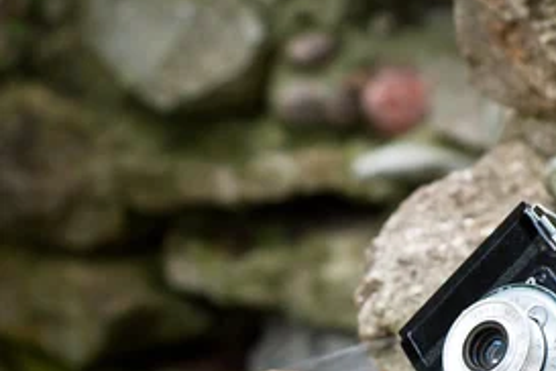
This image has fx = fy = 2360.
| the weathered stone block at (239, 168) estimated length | 7.2in |
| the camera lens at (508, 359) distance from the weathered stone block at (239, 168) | 30.6in |
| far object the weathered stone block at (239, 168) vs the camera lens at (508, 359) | The weathered stone block |
